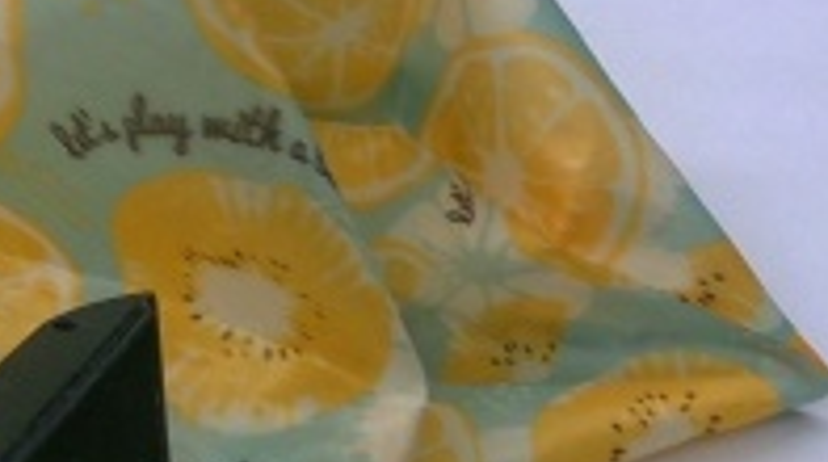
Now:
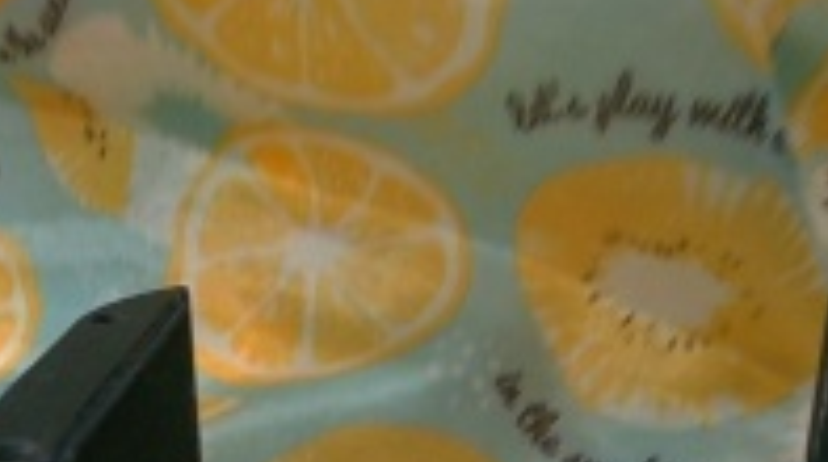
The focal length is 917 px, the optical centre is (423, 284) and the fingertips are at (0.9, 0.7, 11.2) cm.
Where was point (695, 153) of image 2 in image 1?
[216, 165]
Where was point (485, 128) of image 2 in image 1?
[46, 159]
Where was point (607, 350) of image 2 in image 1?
[207, 364]
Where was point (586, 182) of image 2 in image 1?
[145, 203]
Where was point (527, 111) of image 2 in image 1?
[73, 139]
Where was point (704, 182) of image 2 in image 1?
[231, 192]
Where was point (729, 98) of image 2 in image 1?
[234, 113]
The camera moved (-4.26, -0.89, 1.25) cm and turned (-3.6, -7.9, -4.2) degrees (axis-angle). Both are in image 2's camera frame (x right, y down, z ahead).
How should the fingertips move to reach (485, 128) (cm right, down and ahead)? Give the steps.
In image 1: (46, 159)
Lens distortion: small
Without the rotation = (46, 159) rotated by (3.6, 7.9, 4.2) degrees = (195, 85)
Parallax in x = 195 − 485 = -290 px
Pixels from centre = 195 − 423 = -228 px
Depth = (focal length × move right − pixels from centre × move ahead) ÷ parallax = (917 × (-4.26) − (-228) × 1.25) ÷ (-290) = (-3906.42 − (-285)) ÷ (-290) = -3621.42 ÷ (-290) = 12.5 cm
Right of the camera = (x − centre x) × depth ÷ focal length = (485 − 423) × 12.5 ÷ 917 = 0.8 cm
Down from the camera = (y − centre y) × depth ÷ focal length = (128 − 284) × 12.5 ÷ 917 = -2.1 cm
Offset = (right, down, depth) − fingertips = (0.8, -2.1, 12.5) − (0.9, 0.7, 11.2) = (-0.1, -2.8, 1.3) cm
Between the fingers? no
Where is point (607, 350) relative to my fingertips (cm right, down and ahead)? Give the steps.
In image 1: (207, 364)
Lens distortion: small
Without the rotation = (207, 364) rotated by (3.6, 7.9, 4.2) degrees = (334, 294)
Parallax in x = 334 − 607 = -273 px
Pixels from centre = 334 − 423 = -89 px
Depth = (focal length × move right − pixels from centre × move ahead) ÷ parallax = (917 × (-4.26) − (-89) × 1.25) ÷ (-273) = (-3906.42 − (-111.25)) ÷ (-273) = -3795.17 ÷ (-273) = 13.9 cm
Right of the camera = (x − centre x) × depth ÷ focal length = (607 − 423) × 13.9 ÷ 917 = 2.8 cm
Down from the camera = (y − centre y) × depth ÷ focal length = (350 − 284) × 13.9 ÷ 917 = 1.0 cm
Offset = (right, down, depth) − fingertips = (2.8, 1.0, 13.9) − (0.9, 0.7, 11.2) = (1.9, 0.3, 2.7) cm
Between the fingers? no
